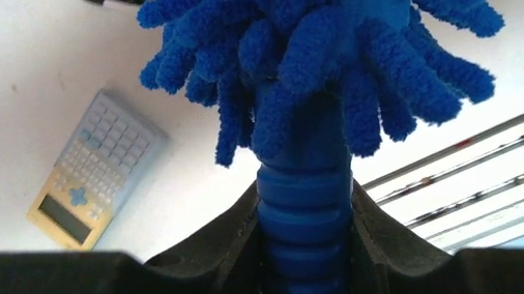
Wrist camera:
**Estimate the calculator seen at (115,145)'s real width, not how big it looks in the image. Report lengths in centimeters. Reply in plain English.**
From the image, the width of the calculator seen at (115,145) is estimated at 8.0 cm.

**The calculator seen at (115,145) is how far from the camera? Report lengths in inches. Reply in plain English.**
In this image, the depth of the calculator seen at (115,145) is roughly 15.1 in.

